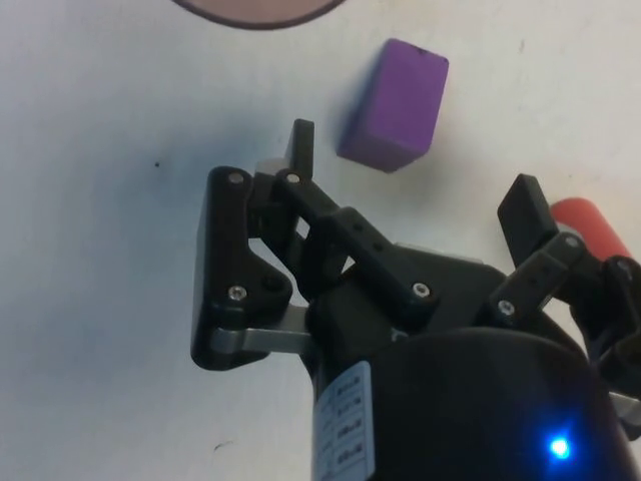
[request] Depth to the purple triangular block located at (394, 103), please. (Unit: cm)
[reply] 24.5
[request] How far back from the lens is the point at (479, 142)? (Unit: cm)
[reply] 28.5
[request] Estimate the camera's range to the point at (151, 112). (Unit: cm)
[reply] 26.8
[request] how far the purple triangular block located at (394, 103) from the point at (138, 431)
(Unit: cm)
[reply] 28.7
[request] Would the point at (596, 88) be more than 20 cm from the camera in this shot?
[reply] Yes.
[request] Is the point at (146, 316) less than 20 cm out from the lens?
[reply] No.
